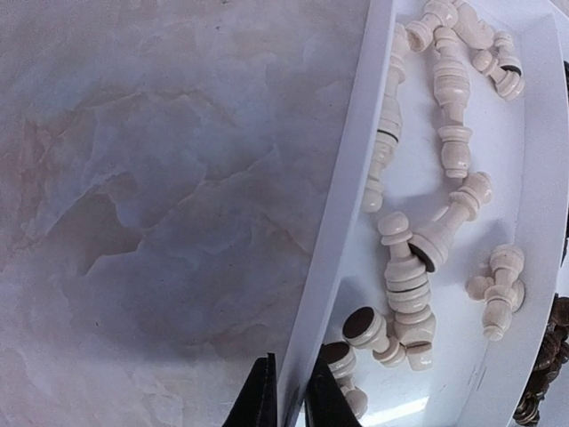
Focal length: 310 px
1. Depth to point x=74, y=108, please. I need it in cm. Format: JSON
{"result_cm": 10.6}
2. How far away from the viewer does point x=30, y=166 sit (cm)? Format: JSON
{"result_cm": 10.2}
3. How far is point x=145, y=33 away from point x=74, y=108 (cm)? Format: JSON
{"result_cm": 4.4}
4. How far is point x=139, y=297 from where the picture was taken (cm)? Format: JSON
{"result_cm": 10.7}
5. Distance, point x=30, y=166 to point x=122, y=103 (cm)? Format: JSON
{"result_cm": 5.0}
